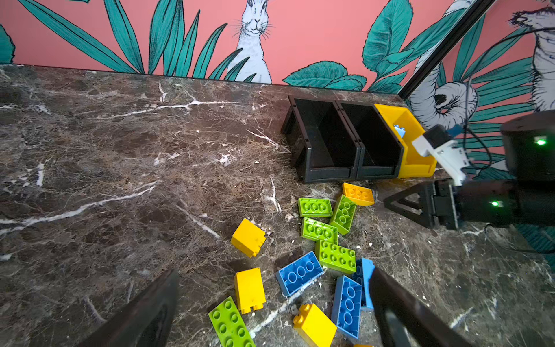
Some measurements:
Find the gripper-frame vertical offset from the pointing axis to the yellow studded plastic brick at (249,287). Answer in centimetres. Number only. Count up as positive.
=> -15.2
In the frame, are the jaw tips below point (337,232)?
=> Yes.
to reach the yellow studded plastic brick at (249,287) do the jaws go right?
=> No.
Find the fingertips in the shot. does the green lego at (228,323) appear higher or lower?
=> Lower.
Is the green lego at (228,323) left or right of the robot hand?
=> left
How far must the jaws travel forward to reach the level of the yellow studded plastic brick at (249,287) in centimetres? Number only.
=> 9.7
